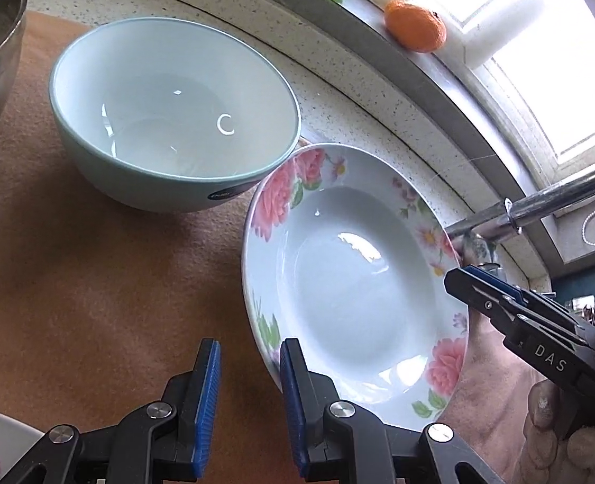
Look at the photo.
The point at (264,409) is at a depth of 14.1 centimetres.
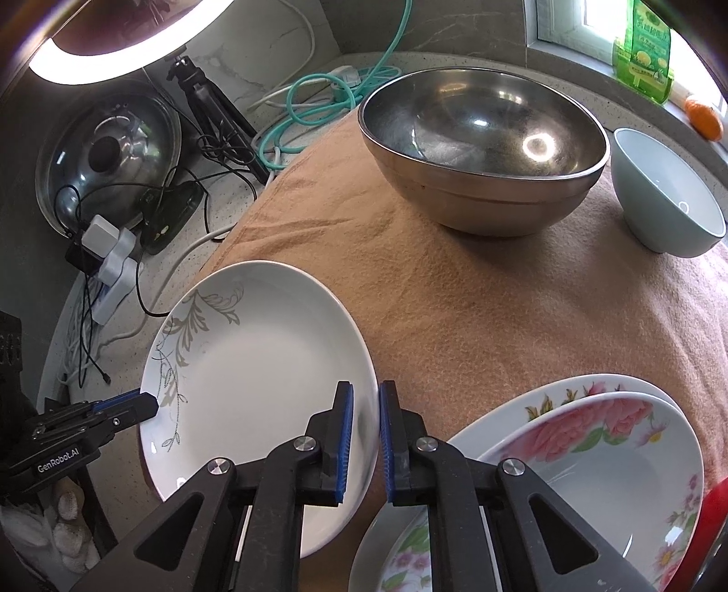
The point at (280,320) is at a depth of 17.0 centimetres.
